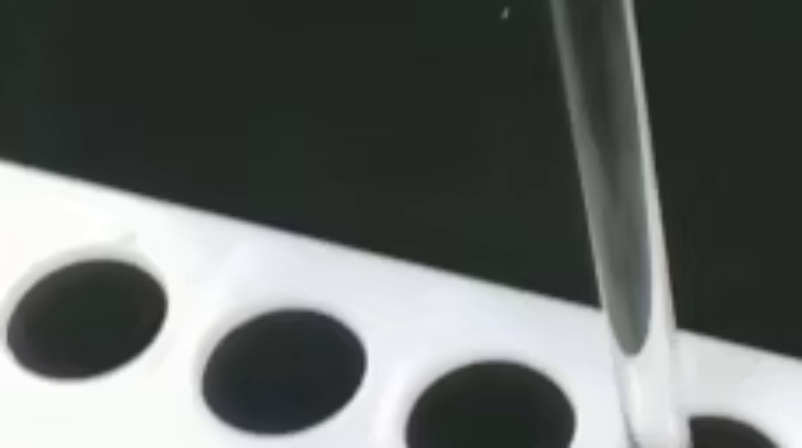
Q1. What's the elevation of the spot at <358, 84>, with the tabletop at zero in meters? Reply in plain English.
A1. The spot at <358, 84> is 0.000 meters above the tabletop.

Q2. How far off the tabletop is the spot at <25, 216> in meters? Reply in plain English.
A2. The spot at <25, 216> is 0.086 meters above the tabletop.

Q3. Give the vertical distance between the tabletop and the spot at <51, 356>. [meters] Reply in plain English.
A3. Measured up from the tabletop, the spot at <51, 356> is at 0.078 meters.

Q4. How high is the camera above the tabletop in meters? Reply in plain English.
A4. The camera is 0.311 meters above the tabletop.

